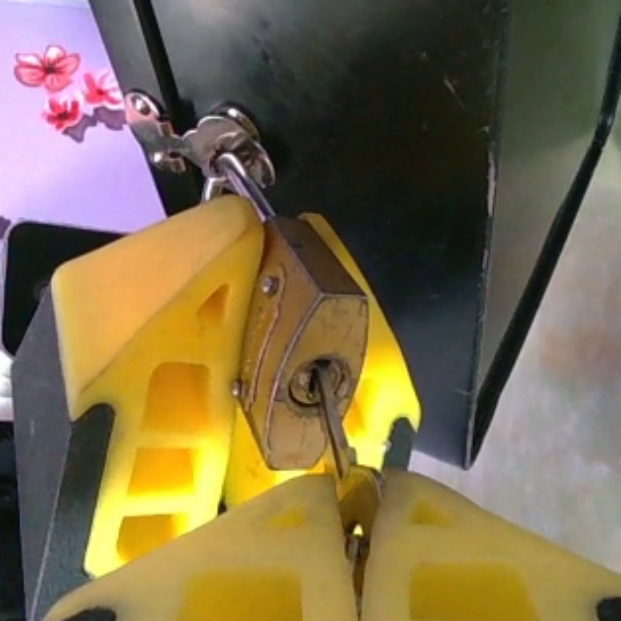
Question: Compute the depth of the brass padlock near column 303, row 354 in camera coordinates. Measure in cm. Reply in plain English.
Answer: The camera sees the brass padlock near column 303, row 354 at a depth of 10.4 cm.

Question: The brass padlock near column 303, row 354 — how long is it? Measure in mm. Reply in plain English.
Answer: The overall length of the brass padlock near column 303, row 354 works out to 33 mm.

